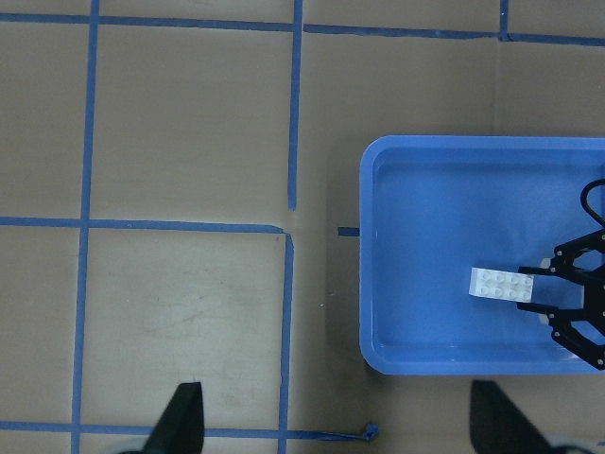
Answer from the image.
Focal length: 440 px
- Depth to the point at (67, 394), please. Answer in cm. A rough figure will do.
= 52
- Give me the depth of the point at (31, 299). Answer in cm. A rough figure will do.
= 52
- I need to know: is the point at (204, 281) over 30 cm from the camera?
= Yes.
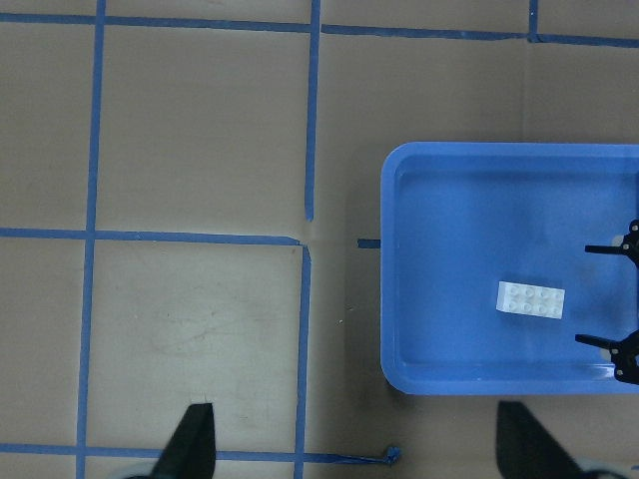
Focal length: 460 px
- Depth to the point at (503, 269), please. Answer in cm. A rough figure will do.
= 52
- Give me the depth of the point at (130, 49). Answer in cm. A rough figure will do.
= 53
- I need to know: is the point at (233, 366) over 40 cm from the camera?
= Yes.
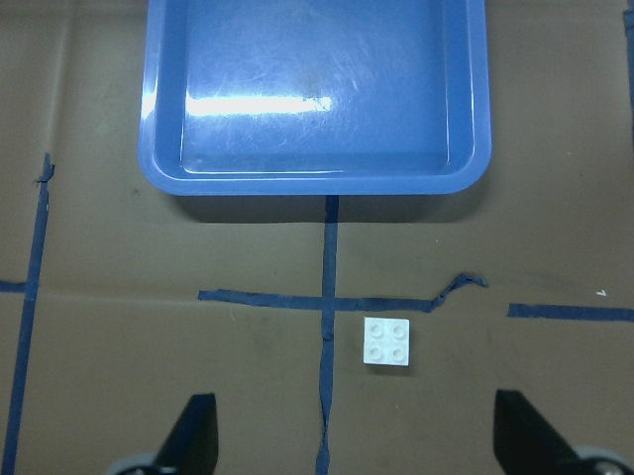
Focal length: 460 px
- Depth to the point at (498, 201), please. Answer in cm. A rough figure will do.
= 36
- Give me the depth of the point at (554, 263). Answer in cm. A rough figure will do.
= 35
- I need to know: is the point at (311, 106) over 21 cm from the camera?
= Yes.
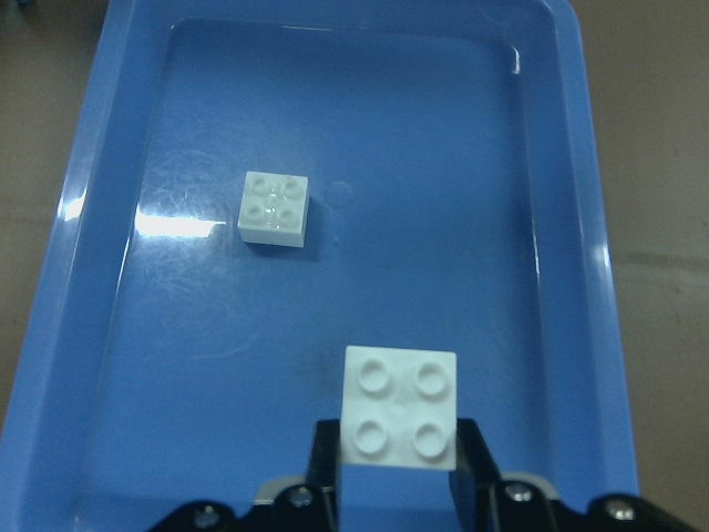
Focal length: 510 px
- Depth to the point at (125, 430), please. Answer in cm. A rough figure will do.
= 24
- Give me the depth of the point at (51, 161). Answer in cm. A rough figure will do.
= 28
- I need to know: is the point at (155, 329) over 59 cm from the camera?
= No.
